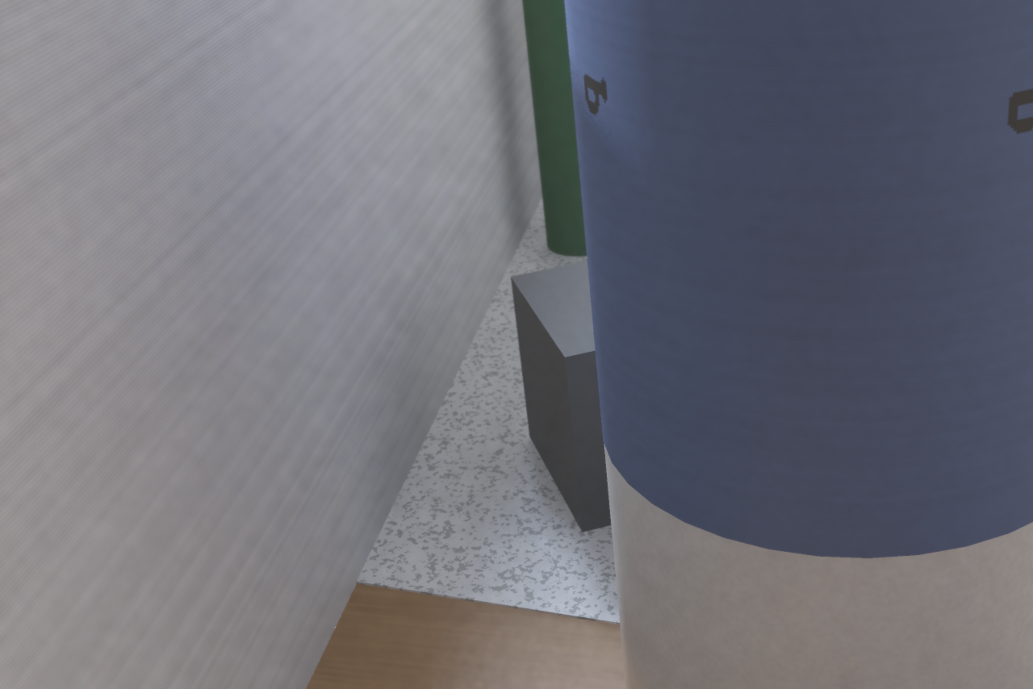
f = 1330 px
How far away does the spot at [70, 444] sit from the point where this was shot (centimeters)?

roughly 13.2 centimeters

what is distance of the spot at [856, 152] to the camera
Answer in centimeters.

roughly 12.0 centimeters

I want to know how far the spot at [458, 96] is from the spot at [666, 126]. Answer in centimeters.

roughly 15.0 centimeters

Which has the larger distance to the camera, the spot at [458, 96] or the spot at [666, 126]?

the spot at [458, 96]

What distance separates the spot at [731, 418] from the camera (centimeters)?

roughly 13.8 centimeters

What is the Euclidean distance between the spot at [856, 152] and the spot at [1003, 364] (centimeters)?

roughly 2.8 centimeters

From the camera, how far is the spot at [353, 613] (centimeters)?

roughly 20.6 centimeters

